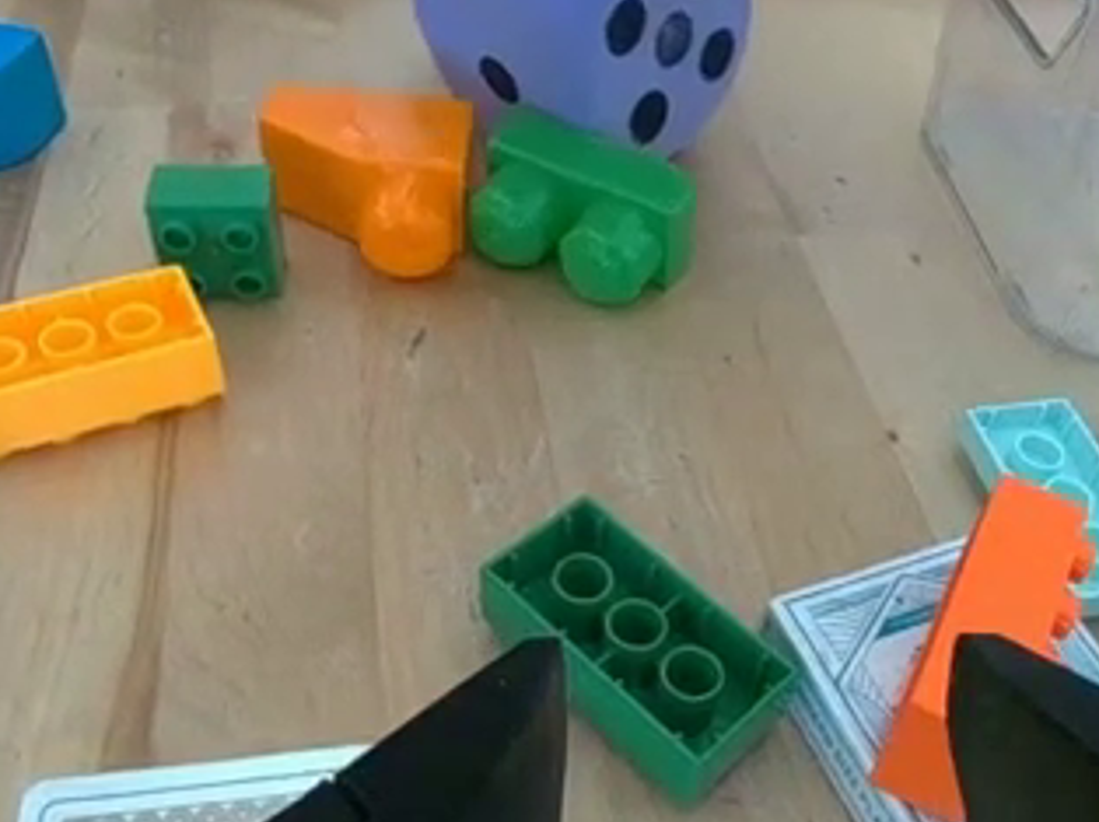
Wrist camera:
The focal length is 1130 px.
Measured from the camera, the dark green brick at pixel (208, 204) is 298mm away.
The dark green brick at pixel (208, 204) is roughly 33mm across.
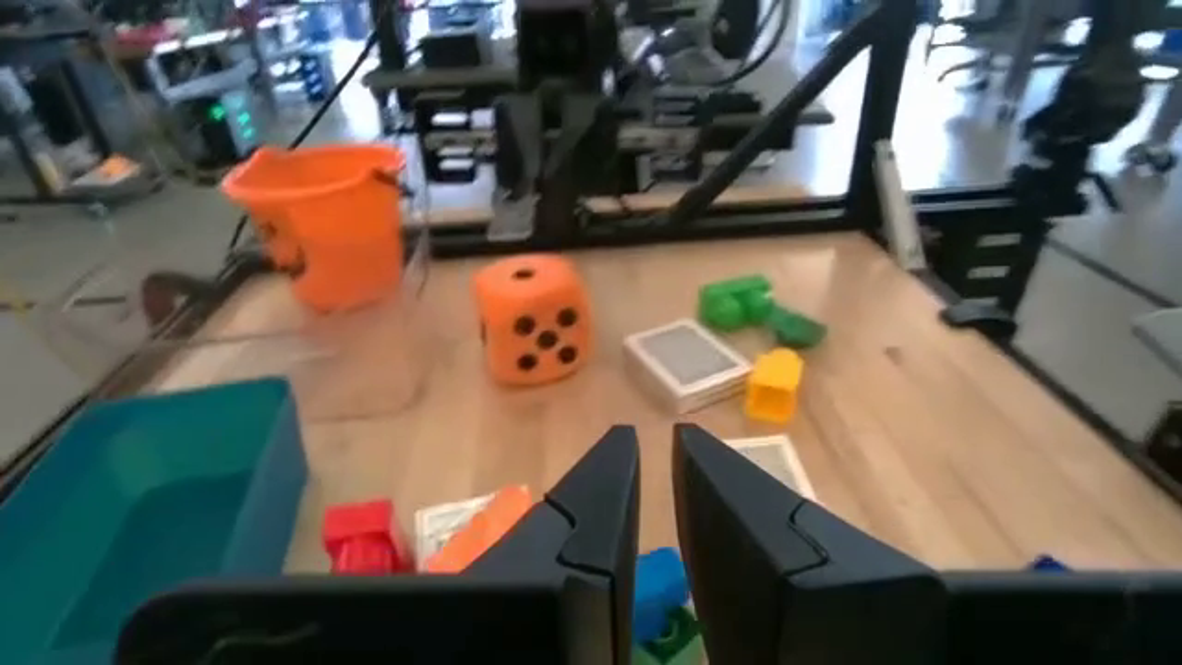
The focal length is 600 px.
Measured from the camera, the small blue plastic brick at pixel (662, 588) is 261mm away.
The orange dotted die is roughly 83mm across.
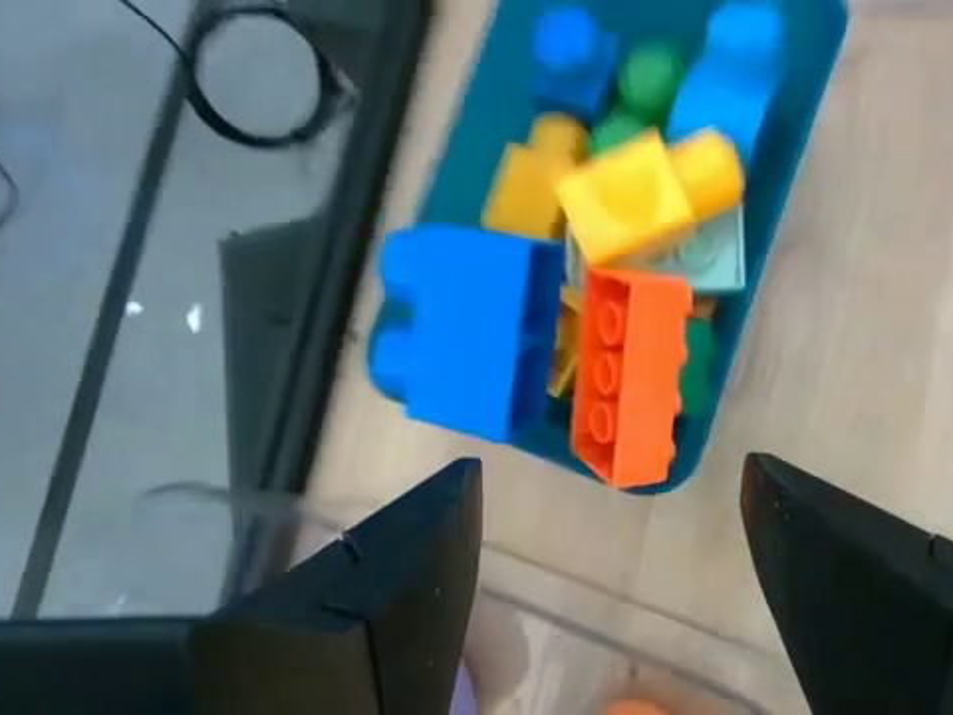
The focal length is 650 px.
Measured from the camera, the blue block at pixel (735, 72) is 222mm away.
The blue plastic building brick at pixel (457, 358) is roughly 55mm across.
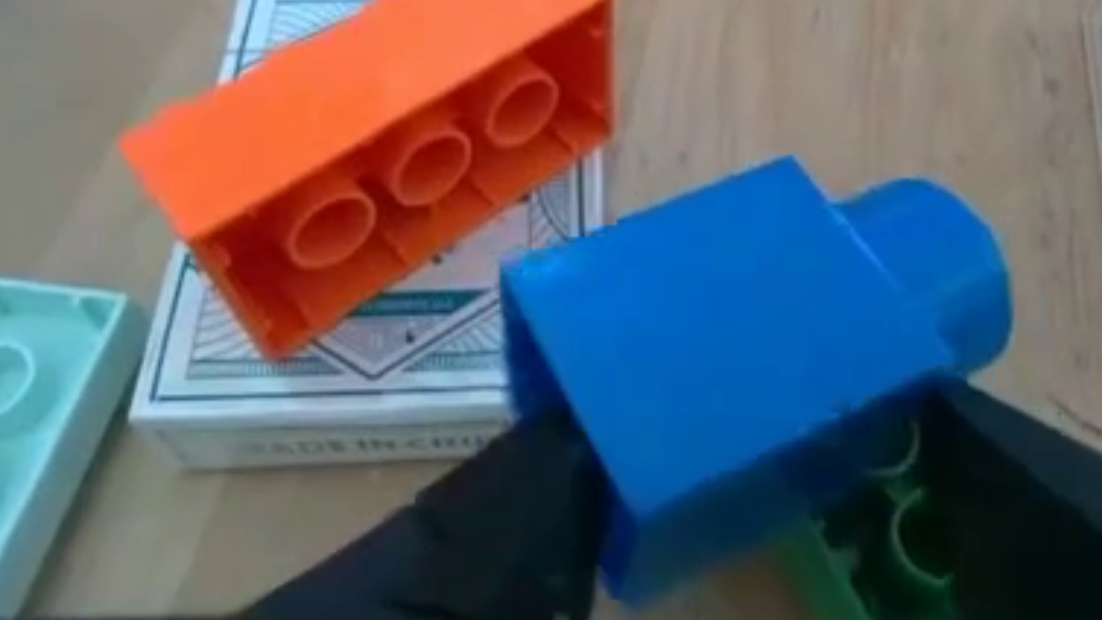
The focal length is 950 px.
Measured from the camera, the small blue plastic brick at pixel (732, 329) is 95mm away.
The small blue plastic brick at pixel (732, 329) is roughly 37mm across.
